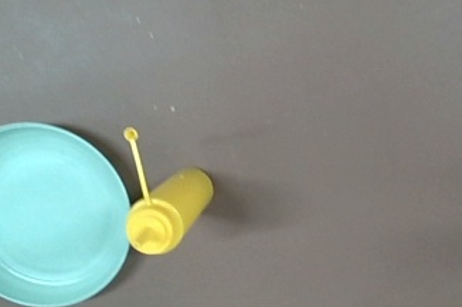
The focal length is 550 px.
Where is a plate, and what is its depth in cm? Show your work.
Position in the image: (34, 203)
Edges: (35, 123), (35, 306)
Size in the image = 306 - 123 = 183 px
Actual size ≈ 19.8 cm
Depth = focal length · actual size / size in the image = 550 · 19.8 / 183 = 59.5 cm
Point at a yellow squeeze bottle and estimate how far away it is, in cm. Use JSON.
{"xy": [170, 207], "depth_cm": 45.7}
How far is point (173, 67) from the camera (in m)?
0.562
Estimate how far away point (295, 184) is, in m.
0.581
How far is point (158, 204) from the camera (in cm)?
45.0
